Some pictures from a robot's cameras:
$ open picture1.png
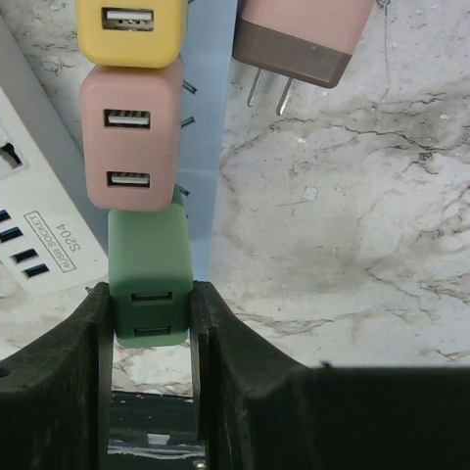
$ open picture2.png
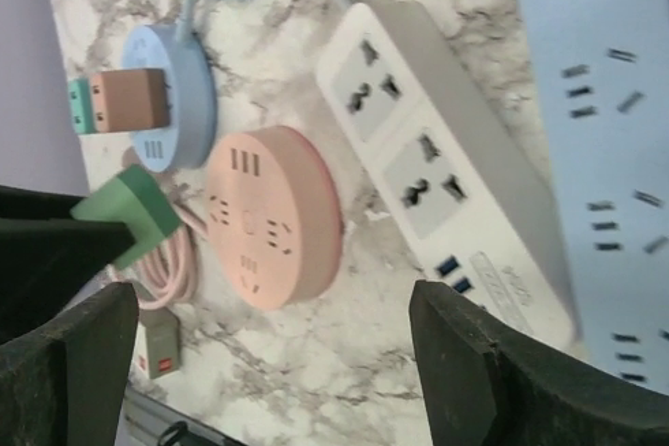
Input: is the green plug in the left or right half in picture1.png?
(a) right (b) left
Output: b
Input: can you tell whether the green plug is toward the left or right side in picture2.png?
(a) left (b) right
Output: a
